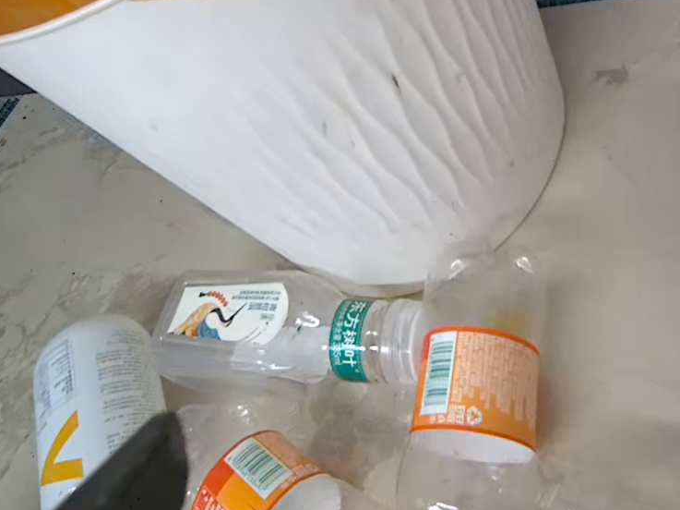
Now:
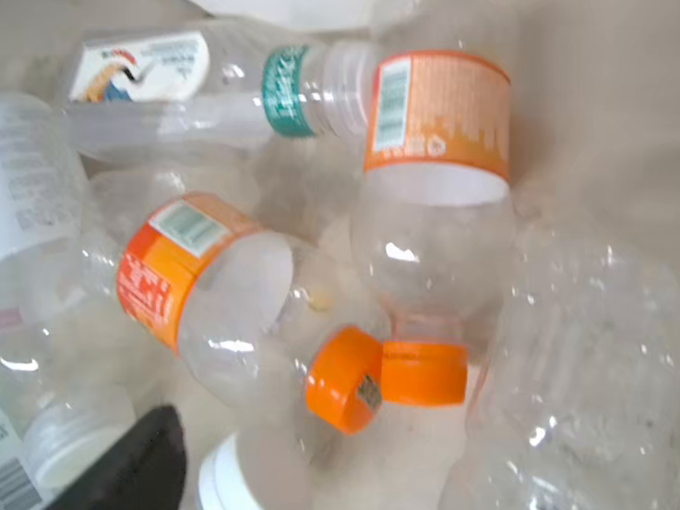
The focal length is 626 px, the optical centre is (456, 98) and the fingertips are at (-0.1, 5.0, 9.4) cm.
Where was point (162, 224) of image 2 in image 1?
[235, 462]
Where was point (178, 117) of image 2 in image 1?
[257, 359]
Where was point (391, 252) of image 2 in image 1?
out of view
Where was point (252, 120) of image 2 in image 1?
[318, 365]
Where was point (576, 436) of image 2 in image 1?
out of view
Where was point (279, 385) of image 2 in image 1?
out of view
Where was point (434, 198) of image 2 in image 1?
[470, 460]
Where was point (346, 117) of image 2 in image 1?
[397, 370]
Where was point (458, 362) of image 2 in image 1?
out of view
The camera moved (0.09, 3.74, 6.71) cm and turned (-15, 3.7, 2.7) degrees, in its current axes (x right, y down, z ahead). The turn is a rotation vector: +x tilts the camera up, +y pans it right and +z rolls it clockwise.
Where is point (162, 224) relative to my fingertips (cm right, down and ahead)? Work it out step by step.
In image 1: (235, 462)
Lens distortion: small
Without the rotation = (235, 462) rotated by (15, -3.7, -2.7) degrees = (227, 283)
Parallax in x = 227 - 162 = 65 px
Pixels from centre = 227 - 456 = -229 px
Depth = (focal length * move right - pixels from centre * move ahead) / parallax = (626 * 0.09 - (-229) * 6.71) / 65 = (56.34 - (-1536.59)) / 65 = 1592.93 / 65 = 24.5 cm
Right of the camera ≈ -11.6 cm
Down from the camera ≈ 4.6 cm
From the fingertips = (right, down, depth) - fingertips = (-11.6, 4.6, 24.5) - (-0.1, 5.0, 9.4) = (-11.5, -0.4, 15.1) cm
Between the fingers? no
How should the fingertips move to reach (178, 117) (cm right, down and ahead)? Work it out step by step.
In image 1: (257, 359)
Lens distortion: small, but non-square pixels can throw off triangulation
Depth by eye ≈ 28.1 cm
Right of the camera = (x - centre x) * depth / focal length = (178 - 456) * 28.1 / 626 = -12.5 cm
Down from the camera = (y - centre y) * depth / focal length = (117 - 98) * 28.1 / 626 = 0.9 cm
From the fingertips = (right, down, depth) - fingertips = (-12.5, 0.9, 28.1) - (-0.1, 5.0, 9.4) = (-12.4, -4.1, 18.7) cm
Between the fingers? no
